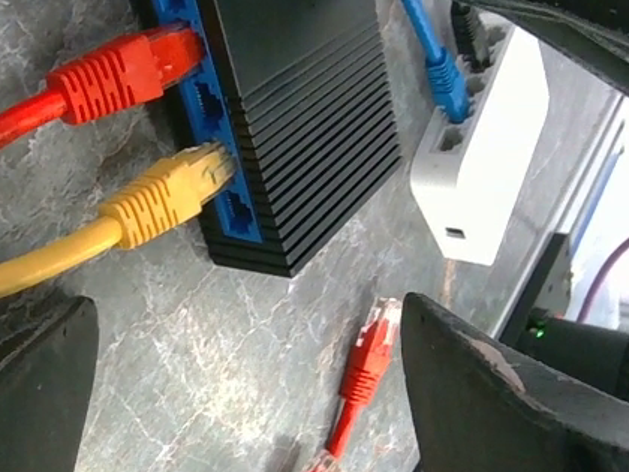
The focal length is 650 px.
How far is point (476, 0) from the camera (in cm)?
15.8
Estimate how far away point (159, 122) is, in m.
0.162
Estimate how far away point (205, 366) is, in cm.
19.0
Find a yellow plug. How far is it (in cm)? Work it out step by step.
Location: (156, 204)
Edge pixels: (153, 165), (188, 221)
Apparent span = sqrt((188 - 153)^2 + (221 - 165)^2) = 66 px
Actual span: about 1.5 cm
Distance from the camera = focal length * actual span / apparent span = 650 * 1.5 / 66 = 14.8 cm
